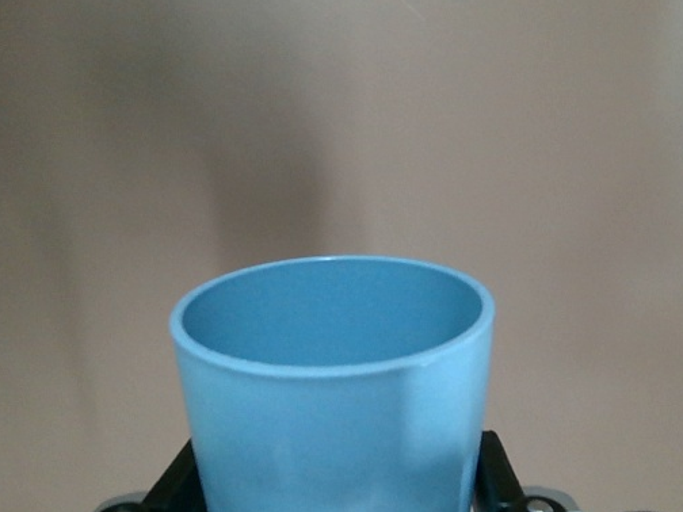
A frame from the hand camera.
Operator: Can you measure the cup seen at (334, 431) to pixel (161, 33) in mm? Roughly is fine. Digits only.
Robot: 286
